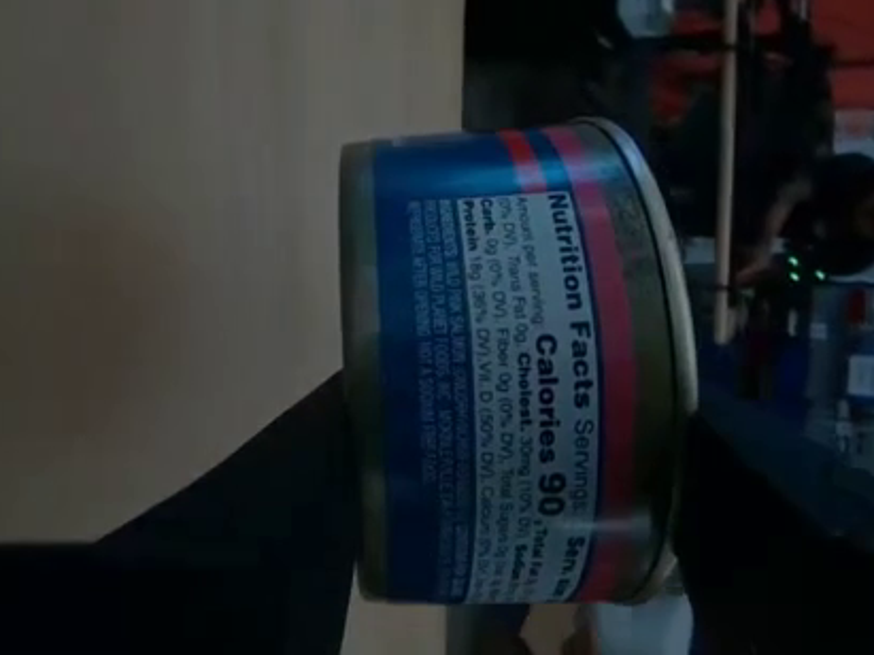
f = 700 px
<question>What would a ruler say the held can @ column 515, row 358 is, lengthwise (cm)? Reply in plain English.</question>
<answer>The actual length of the held can @ column 515, row 358 is close to 6.8 cm.</answer>
